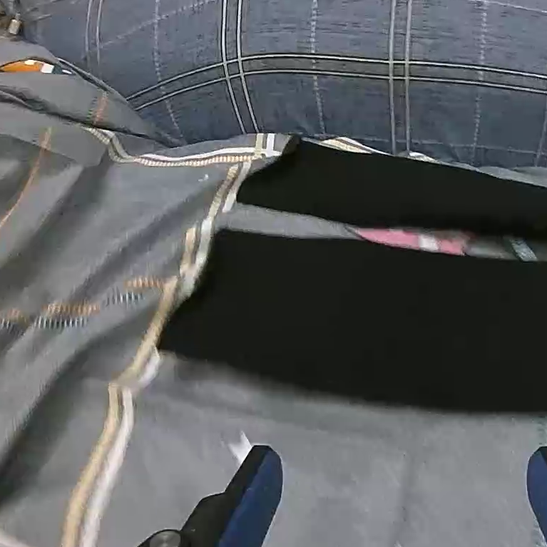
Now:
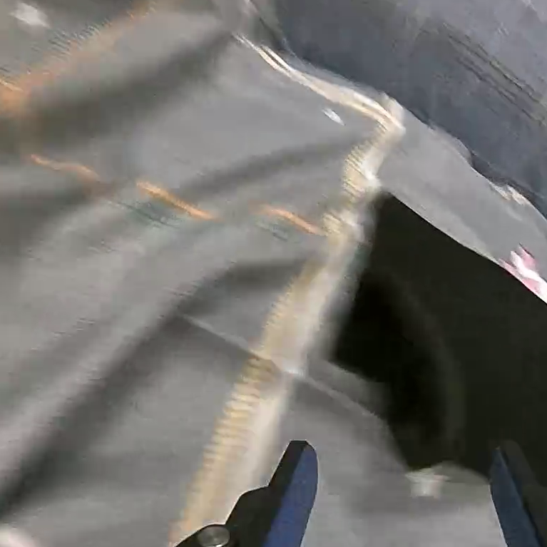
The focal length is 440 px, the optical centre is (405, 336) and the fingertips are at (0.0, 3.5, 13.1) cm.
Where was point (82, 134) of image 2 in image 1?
[18, 288]
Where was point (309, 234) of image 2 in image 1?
[157, 288]
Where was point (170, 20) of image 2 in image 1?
[45, 184]
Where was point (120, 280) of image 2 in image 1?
[40, 370]
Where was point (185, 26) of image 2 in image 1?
[57, 181]
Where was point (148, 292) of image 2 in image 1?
[46, 372]
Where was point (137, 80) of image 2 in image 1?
[27, 240]
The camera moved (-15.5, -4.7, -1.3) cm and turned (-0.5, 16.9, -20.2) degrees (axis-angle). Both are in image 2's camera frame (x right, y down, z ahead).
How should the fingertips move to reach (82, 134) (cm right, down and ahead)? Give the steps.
In image 1: (18, 288)
Lens distortion: too large to triangulate
Estimated depth: about 13.9 cm
Right of the camera: about -14.2 cm
Down from the camera: about -8.9 cm
From the fingertips = (right, down, depth) - fingertips = (-14.2, -8.9, 13.9) - (0.0, 3.5, 13.1) = (-14.2, -12.4, 0.8) cm
Between the fingers? no
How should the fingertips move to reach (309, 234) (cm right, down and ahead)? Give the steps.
In image 1: (157, 288)
Lens distortion: too large to triangulate
Estimated depth: about 20.5 cm
Right of the camera: about -4.6 cm
Down from the camera: about -4.9 cm
From the fingertips = (right, down, depth) - fingertips = (-4.6, -4.9, 20.5) - (0.0, 3.5, 13.1) = (-4.6, -8.4, 7.4) cm
Between the fingers? no
